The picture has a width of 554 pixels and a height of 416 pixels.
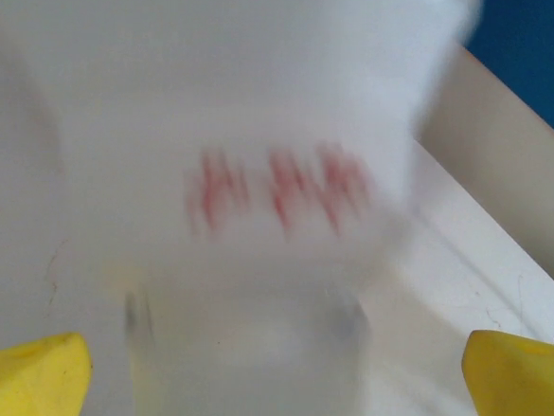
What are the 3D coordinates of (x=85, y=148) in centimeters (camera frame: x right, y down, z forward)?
(-16.0, -5.0, 30.6)

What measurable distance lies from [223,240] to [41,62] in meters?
0.238

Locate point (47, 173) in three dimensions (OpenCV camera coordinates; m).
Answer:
(-0.174, -0.026, 0.277)

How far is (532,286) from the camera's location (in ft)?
1.686

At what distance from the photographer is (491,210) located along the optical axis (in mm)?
640

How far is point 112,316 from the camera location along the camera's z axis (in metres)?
0.241

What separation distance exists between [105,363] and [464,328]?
1.159 feet

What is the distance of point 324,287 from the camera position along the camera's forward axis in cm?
34.0

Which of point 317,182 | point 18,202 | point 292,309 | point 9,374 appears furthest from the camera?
point 317,182

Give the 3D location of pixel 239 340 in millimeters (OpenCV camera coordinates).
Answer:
(-28, 98, 273)

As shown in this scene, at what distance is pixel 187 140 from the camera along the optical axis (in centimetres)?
36.6

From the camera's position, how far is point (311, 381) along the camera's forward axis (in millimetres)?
281

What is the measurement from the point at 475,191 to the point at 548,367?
0.647 metres

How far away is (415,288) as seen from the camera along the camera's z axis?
0.398 m

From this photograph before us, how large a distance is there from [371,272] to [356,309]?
0.173 ft

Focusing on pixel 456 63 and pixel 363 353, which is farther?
pixel 456 63

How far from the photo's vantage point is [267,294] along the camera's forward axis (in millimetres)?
308

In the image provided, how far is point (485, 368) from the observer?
0.085 metres

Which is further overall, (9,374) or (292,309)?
(292,309)

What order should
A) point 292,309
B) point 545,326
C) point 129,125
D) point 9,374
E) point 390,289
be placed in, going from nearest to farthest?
point 9,374
point 292,309
point 129,125
point 390,289
point 545,326

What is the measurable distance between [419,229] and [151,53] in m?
0.381

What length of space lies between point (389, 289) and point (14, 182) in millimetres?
340
